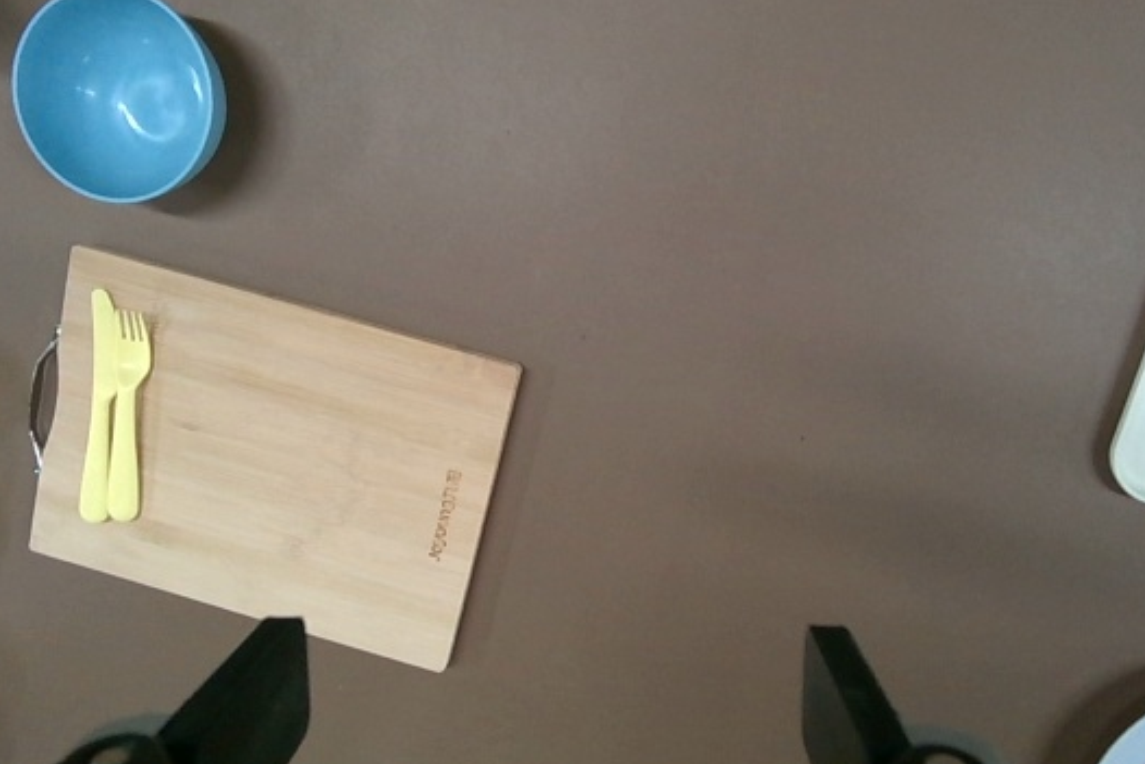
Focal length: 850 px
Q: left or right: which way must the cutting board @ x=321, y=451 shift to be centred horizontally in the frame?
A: Right.
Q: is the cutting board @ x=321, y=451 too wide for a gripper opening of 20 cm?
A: Yes.
